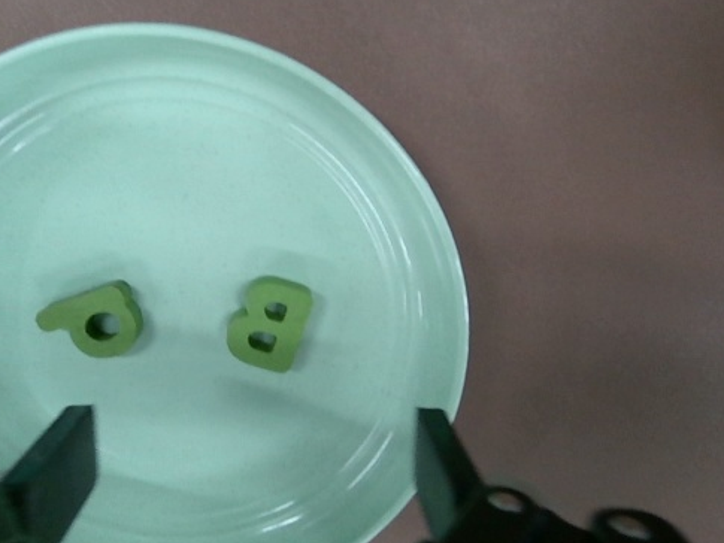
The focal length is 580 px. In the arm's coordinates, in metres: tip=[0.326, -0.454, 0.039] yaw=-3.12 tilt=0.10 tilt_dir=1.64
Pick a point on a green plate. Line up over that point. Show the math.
Green plate: pixel (175, 166)
Where the gripper would land: (261, 376)
Error right in the image: about -0.026 m
Error up in the image: about 0.076 m
Image right, in the arm's axes = (cos(yaw), sin(yaw)) = (cos(-3.12), sin(-3.12)) = (-1.000, -0.022)
Image up, in the arm's axes = (-sin(yaw), cos(yaw)) = (0.022, -1.000)
Move = error right * image right + error up * image up = -0.026 * (-1.000, -0.022) + 0.076 * (0.022, -1.000) = (0.028, -0.075) m
New position = tip + move = (0.326, -0.454) + (0.028, -0.075) = (0.354, -0.529) m
Length of the move = sqrt(0.028^2 + (-0.075)^2) = 0.080 m
Lined up before the move (within 0.02 m)? 0.080 >= 0.02, so no
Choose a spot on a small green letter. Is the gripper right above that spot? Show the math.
Small green letter: pixel (264, 331)
Where the gripper would land: (261, 376)
Error right in the image: about 0.002 m
Error up in the image: about 0.021 m
Image right, in the arm's axes = (cos(yaw), sin(yaw)) = (cos(-3.12), sin(-3.12)) = (-1.000, -0.022)
Image up, in the arm's axes = (-sin(yaw), cos(yaw)) = (0.022, -1.000)
Move = error right * image right + error up * image up = 0.002 * (-1.000, -0.022) + 0.021 * (0.022, -1.000) = (-0.002, -0.021) m
New position = tip + move = (0.326, -0.454) + (-0.002, -0.021) = (0.324, -0.475) m
Length of the move = sqrt((-0.002)^2 + (-0.021)^2) = 0.021 m
Lined up (within 0.02 m)? 0.021 >= 0.02, so no
